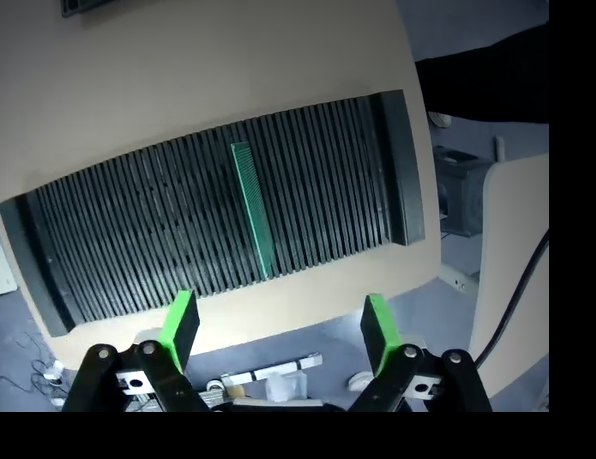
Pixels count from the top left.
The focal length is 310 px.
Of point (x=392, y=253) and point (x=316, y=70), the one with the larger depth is point (x=392, y=253).
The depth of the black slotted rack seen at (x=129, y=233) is 31.2 cm.
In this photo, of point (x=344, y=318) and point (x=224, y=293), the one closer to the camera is point (x=224, y=293).
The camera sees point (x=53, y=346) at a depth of 34.1 cm.
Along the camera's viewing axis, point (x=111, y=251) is 31.1 cm out.
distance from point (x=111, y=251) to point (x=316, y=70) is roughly 31.4 cm
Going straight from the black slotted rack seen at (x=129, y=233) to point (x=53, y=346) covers 24.5 cm.
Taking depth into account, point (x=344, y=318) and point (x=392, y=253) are 119.5 cm apart.
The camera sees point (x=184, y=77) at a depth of 30.8 cm.
